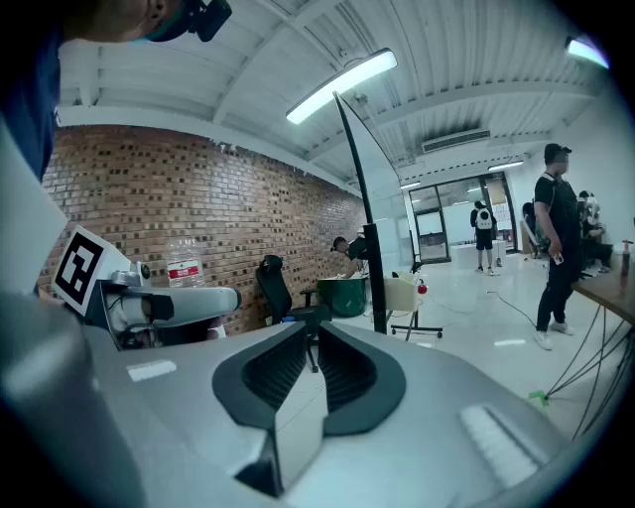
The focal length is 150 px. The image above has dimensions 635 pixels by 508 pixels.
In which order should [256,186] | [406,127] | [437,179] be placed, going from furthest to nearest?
[437,179], [406,127], [256,186]

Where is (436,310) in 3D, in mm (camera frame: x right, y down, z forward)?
(1576, 790, 1599)

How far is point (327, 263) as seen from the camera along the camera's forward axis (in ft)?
7.46

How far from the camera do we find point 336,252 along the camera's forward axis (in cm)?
249.1

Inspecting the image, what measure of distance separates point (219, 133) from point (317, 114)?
1.16 meters

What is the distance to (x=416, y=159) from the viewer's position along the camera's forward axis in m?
2.21

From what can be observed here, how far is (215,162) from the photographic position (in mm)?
1127

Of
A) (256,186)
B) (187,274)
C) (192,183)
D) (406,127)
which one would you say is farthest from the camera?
(406,127)

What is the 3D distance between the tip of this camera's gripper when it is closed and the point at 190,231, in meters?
1.32

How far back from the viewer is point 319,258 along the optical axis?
214.7 cm

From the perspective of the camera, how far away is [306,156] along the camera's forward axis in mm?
2219

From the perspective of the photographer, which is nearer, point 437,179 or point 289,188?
point 289,188

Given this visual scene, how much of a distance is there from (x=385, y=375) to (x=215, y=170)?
165.7cm

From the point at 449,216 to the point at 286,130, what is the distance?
4.29 meters

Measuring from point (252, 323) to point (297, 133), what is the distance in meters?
2.40

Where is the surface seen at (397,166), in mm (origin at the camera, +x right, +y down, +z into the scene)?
(1669, -1767, 2655)

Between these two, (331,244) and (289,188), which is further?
(331,244)

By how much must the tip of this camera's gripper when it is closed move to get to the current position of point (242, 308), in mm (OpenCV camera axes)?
(-675, 471, 1124)

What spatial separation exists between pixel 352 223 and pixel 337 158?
1373 mm

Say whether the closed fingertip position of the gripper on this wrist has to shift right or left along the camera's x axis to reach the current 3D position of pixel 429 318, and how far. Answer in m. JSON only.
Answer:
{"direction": "right", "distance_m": 1.372}

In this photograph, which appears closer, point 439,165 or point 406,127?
point 406,127

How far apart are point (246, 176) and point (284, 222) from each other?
0.67 meters

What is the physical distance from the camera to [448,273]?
2.62 meters

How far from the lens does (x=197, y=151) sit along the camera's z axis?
98.1cm

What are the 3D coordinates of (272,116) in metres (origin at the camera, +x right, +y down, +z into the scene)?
(-0.533, -1.589, 1.373)

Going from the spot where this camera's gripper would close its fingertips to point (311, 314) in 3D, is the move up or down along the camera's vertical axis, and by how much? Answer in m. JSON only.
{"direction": "down", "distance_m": 0.442}

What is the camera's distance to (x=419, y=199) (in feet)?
11.53
